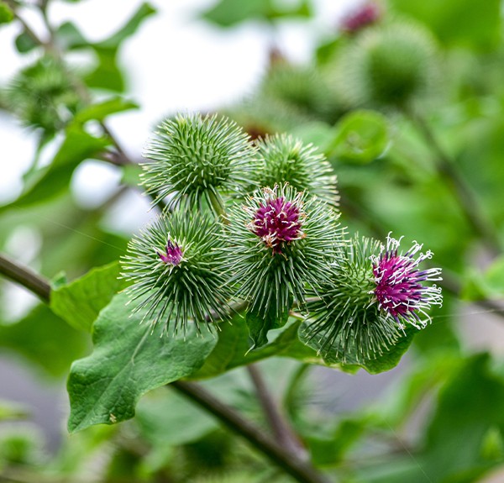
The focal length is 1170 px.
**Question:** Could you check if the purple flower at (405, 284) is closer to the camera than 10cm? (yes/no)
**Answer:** No

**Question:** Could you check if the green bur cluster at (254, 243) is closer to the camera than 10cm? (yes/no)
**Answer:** No

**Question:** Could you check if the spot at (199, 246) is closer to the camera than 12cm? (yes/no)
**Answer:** No

